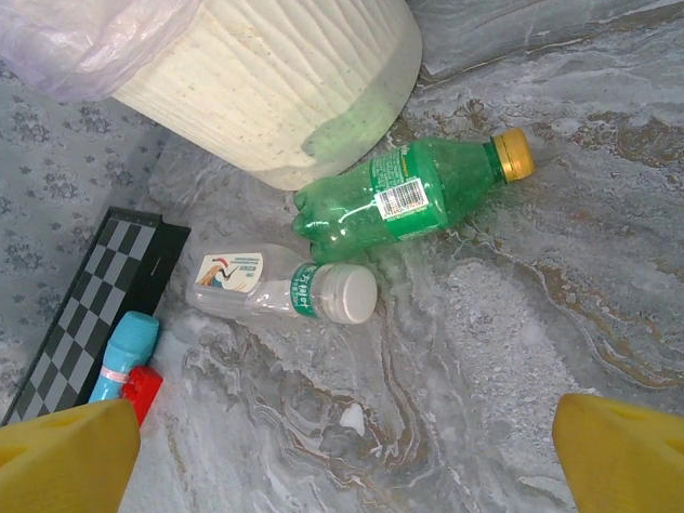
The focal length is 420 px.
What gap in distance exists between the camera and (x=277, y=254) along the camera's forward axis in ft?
1.03

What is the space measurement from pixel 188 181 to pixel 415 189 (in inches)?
16.45

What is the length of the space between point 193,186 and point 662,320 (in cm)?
52.5

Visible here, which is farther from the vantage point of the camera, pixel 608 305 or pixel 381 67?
pixel 381 67

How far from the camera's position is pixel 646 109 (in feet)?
0.79

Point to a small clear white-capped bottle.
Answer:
(281, 288)

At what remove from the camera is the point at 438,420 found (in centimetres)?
24.6

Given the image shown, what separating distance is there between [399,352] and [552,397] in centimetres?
9.6

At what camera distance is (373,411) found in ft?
0.90

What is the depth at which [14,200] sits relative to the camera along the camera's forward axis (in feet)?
1.92

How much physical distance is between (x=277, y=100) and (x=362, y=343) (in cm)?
18.6

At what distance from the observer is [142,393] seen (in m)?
0.43

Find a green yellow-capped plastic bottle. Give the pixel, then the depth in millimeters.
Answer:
[406, 198], 259 millimeters

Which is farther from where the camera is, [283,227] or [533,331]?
[283,227]

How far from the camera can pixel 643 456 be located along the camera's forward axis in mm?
67

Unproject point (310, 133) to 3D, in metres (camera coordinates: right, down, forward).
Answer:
(-0.025, -0.098, 0.338)

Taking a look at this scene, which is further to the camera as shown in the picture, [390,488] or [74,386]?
[74,386]

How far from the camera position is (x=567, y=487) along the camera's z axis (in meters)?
0.20

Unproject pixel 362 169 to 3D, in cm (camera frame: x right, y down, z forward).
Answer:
(1.3, -5.8, 28.1)
